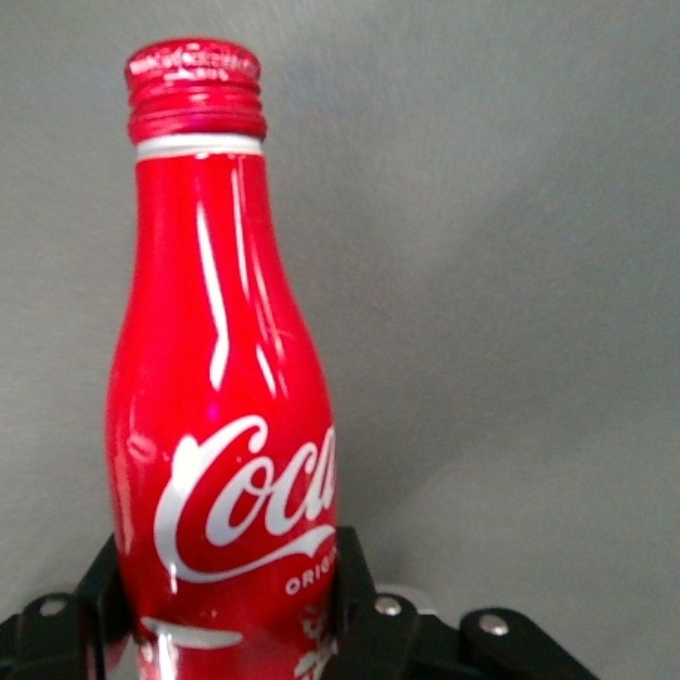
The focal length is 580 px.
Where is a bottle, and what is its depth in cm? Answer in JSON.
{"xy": [219, 423], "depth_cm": 10.1}
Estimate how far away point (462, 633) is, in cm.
10.2
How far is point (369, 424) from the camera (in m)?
0.19
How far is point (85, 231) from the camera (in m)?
0.18
